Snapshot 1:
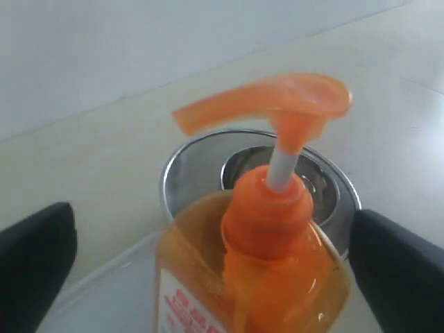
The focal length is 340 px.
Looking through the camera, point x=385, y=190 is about 515mm away.
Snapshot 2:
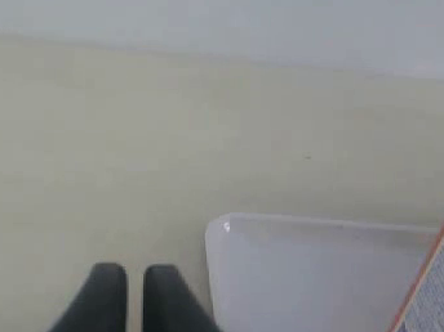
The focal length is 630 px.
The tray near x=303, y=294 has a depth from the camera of 402mm.
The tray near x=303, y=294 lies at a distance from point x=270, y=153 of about 170mm.
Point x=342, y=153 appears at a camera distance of 566mm.
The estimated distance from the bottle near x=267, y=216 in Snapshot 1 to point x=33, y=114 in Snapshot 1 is 501mm.
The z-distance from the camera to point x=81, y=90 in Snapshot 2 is 588mm.
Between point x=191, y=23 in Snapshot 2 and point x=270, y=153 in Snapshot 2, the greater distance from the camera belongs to point x=191, y=23 in Snapshot 2.
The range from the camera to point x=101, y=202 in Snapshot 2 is 447mm.
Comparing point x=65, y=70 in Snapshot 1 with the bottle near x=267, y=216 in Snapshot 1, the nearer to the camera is the bottle near x=267, y=216 in Snapshot 1.
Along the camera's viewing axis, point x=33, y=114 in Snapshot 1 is 531mm out.
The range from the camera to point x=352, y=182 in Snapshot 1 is 522mm.
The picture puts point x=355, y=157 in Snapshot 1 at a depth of 570mm.
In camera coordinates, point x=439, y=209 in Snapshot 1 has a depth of 493mm.
